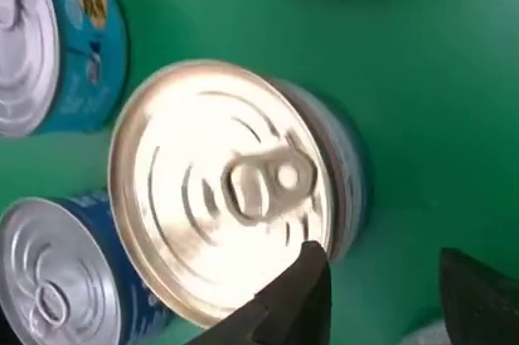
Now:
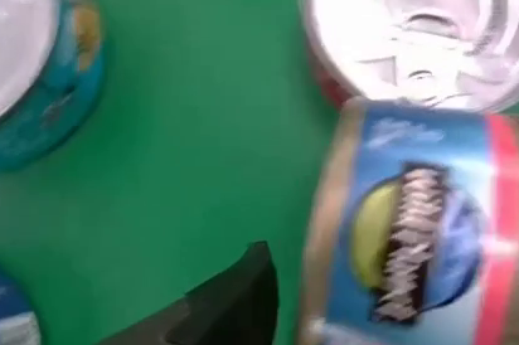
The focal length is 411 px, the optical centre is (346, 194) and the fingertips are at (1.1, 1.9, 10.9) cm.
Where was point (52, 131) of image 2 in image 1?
[103, 83]
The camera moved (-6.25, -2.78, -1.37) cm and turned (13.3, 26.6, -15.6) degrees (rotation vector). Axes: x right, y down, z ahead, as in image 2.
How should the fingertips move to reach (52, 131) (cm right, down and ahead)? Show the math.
In image 1: (103, 83)
Lens distortion: small
Without the rotation = (103, 83) rotated by (-13.3, -26.6, 15.6) degrees = (-192, 31)
Disparity in x = -192 - 52 = -244 px
Pixels from centre = -192 - 346 = -538 px
Depth = (focal length · move right - pixels from centre · move ahead) / disparity = (411 · (-6.25) - (-538) · (-1.37)) / (-244) = (-2568.75 - 737.06) / (-244) = -3305.81 / (-244) = 13.5 cm
Right of the camera ≈ -9.8 cm
Down from the camera ≈ -2.1 cm
Offset = (right, down, depth) - fingertips = (-9.8, -2.1, 13.5) - (1.1, 1.9, 10.9) = (-10.9, -4.0, 2.6) cm
Between the fingers? no
